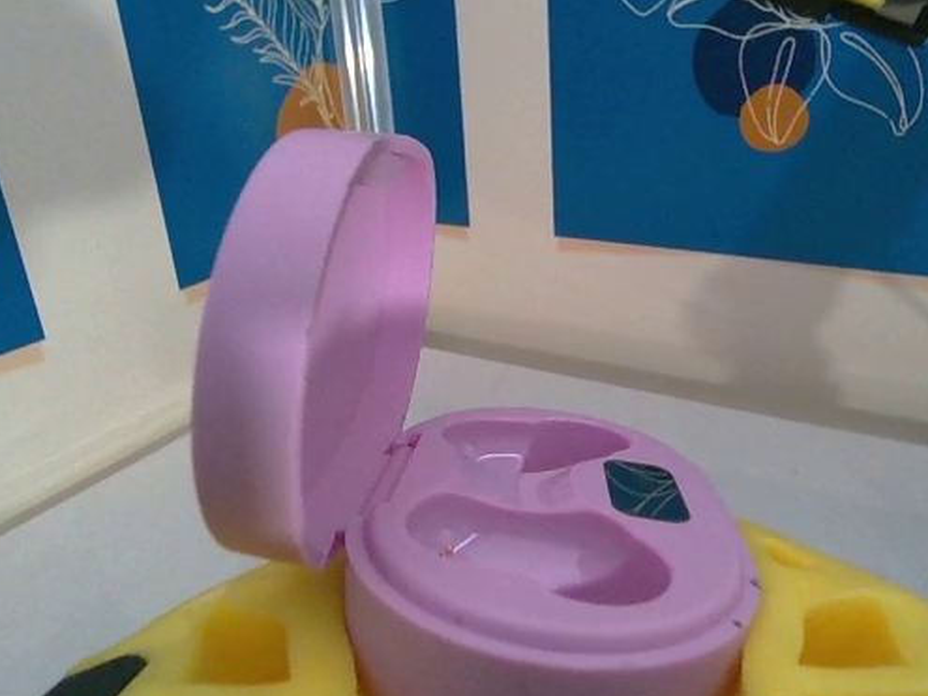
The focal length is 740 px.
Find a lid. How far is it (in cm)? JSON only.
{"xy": [284, 447], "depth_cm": 7.1}
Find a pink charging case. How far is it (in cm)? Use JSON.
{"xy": [550, 578], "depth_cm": 8.0}
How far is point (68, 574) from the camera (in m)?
0.510
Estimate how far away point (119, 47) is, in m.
0.615
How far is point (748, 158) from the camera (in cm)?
69.3
